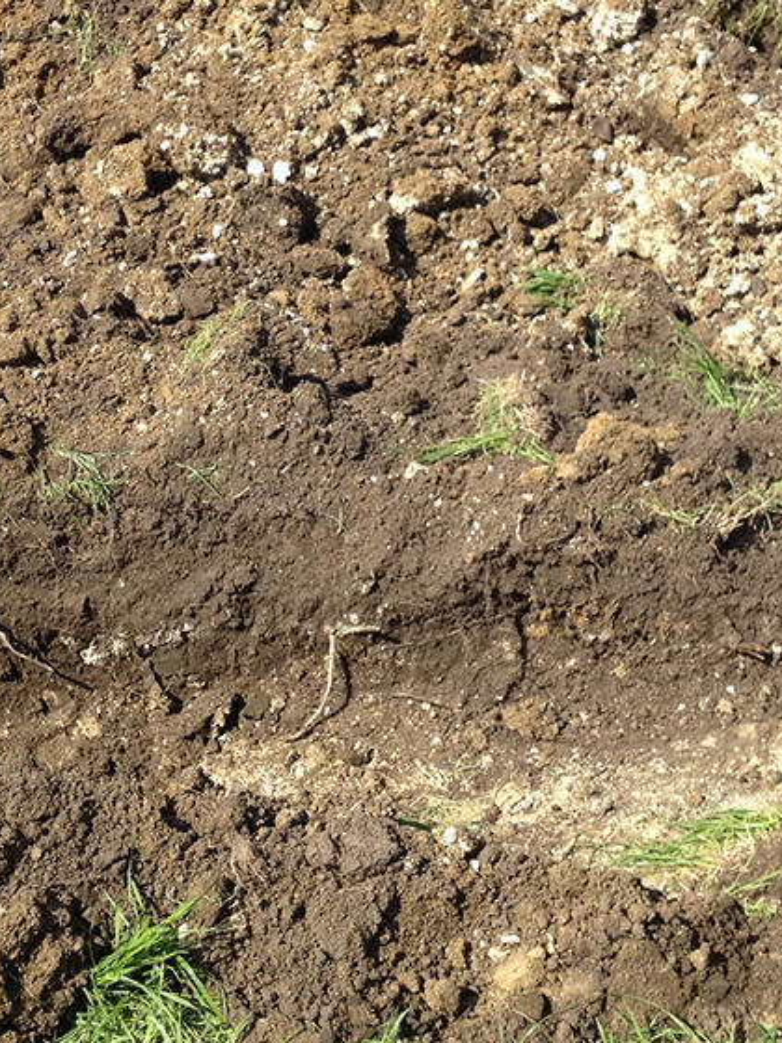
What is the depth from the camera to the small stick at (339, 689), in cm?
342.0
